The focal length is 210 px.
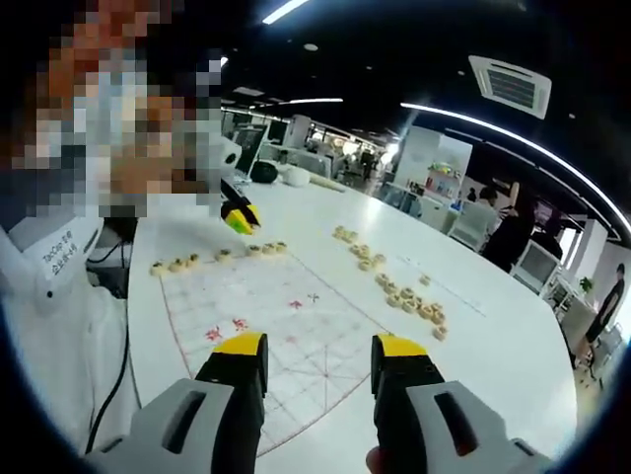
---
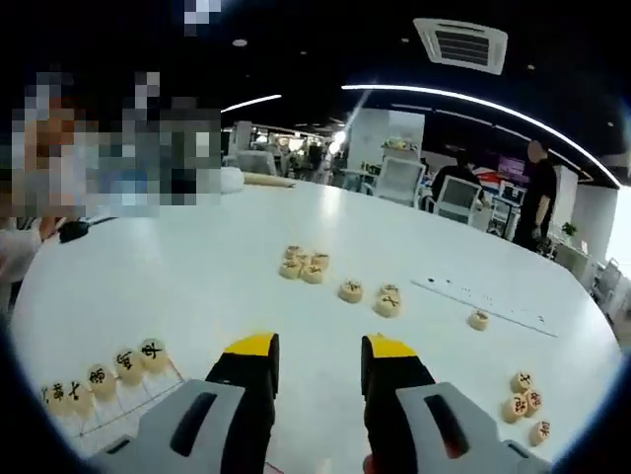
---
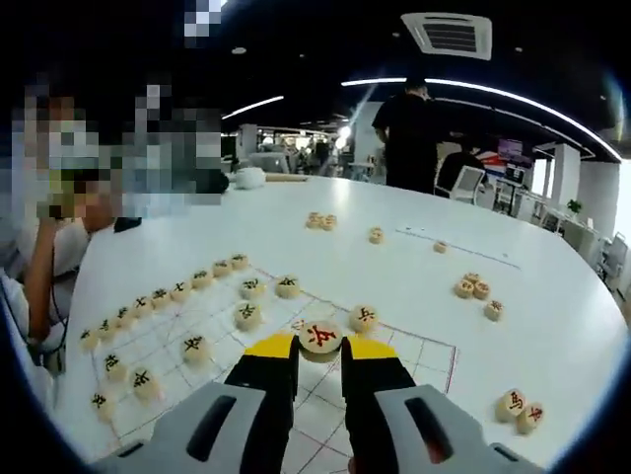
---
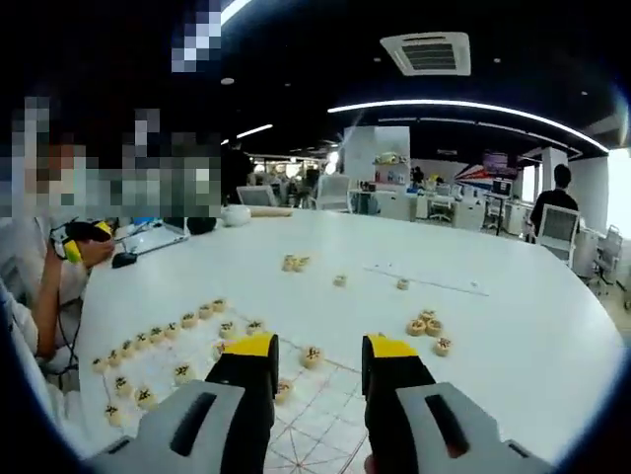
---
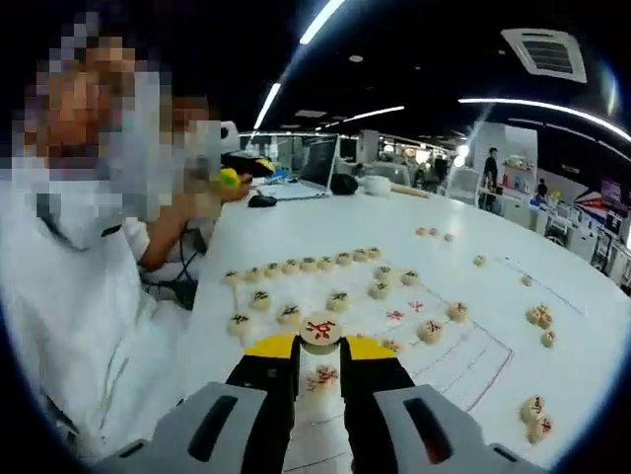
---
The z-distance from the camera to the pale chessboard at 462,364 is 139 mm.
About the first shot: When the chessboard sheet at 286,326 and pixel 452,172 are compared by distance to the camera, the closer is the chessboard sheet at 286,326.
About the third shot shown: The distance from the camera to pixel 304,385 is 124 mm.
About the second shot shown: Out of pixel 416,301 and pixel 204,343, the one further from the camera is pixel 416,301.
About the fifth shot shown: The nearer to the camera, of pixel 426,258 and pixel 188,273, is pixel 426,258.
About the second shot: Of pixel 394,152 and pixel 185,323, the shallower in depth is pixel 185,323.
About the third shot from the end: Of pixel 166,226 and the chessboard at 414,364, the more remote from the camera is pixel 166,226.
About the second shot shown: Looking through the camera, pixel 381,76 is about 2816 mm away.
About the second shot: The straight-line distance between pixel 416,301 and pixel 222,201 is 553 mm.
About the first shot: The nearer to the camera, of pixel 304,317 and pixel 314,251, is pixel 304,317.
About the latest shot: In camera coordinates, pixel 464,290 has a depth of 253 mm.
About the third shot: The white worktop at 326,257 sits 304 mm from the camera.
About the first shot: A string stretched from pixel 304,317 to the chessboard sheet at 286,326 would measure 31 mm.
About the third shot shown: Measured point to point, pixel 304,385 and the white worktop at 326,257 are 199 mm apart.
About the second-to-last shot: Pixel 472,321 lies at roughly 244 mm from the camera.
